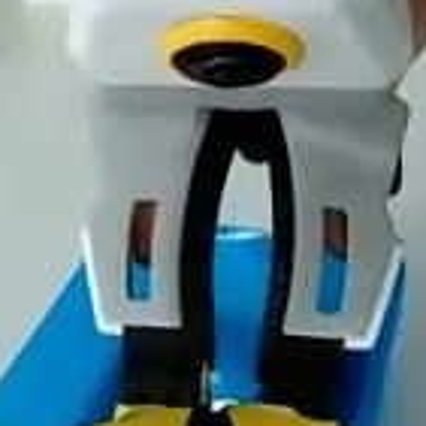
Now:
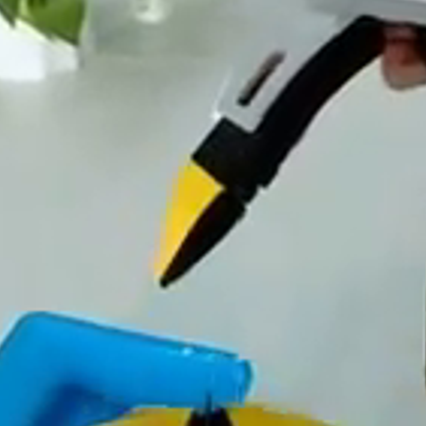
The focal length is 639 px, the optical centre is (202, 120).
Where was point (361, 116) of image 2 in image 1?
out of view
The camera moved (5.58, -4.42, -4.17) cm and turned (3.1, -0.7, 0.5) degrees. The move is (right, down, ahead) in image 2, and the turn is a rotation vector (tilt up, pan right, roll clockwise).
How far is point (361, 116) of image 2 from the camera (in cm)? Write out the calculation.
Match in image 1: out of view, so can't triangulate
Estimated depth ≈ 55.3 cm
